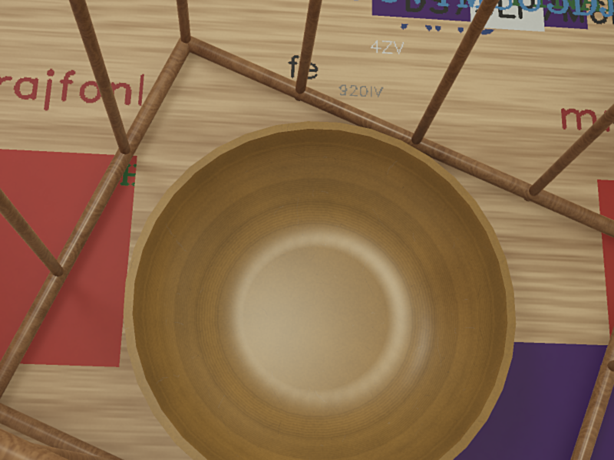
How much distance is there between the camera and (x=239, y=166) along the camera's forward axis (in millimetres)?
314

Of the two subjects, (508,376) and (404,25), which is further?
(404,25)

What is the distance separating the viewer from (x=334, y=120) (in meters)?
0.35

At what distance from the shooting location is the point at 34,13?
1.146ft

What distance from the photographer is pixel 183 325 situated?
30.7 centimetres

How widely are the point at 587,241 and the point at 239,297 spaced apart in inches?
5.55

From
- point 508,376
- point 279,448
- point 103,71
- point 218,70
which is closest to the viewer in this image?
point 103,71

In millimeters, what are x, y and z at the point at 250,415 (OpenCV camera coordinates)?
(-20, 66, 303)

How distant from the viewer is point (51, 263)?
0.969 ft

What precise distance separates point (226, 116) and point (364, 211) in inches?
2.71

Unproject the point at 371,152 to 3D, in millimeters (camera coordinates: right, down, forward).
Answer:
(24, -29, 318)

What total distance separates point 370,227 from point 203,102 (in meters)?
0.09

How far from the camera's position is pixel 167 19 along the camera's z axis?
354mm

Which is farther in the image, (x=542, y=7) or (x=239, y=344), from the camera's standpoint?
(x=542, y=7)

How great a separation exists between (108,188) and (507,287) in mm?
152

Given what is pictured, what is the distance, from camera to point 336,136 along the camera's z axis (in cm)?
31.5

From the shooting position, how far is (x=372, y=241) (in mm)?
329
